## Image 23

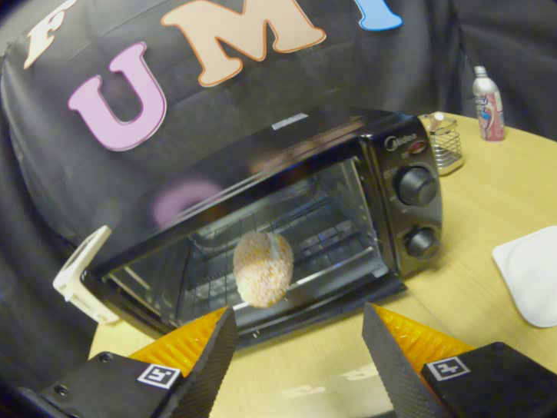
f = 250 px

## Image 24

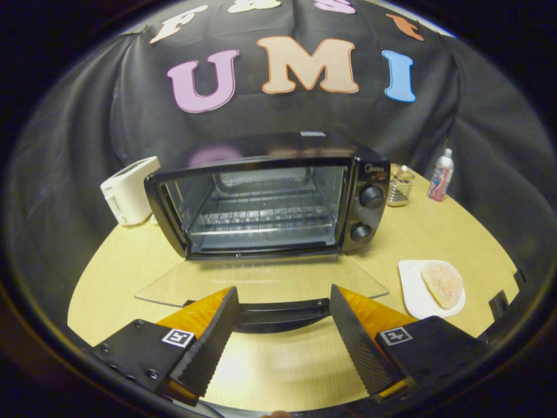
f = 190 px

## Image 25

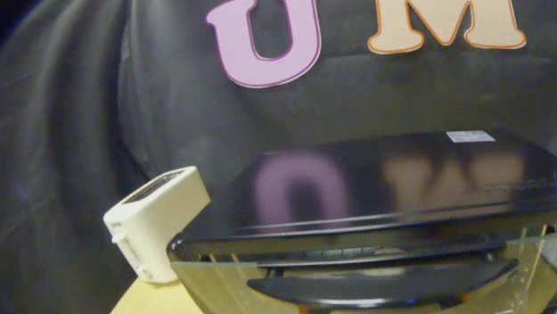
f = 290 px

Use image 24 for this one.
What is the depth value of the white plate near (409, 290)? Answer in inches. 8.8 inches
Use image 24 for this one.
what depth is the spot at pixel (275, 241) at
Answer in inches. 11.9 inches
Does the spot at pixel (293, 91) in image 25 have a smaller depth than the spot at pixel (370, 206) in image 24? nope
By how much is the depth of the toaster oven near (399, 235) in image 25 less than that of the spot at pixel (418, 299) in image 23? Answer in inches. 3.2 inches
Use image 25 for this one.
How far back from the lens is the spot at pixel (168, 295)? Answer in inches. 17.3 inches
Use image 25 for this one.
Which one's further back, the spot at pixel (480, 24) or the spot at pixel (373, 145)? the spot at pixel (480, 24)
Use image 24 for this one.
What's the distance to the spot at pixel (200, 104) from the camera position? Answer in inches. 22.2 inches
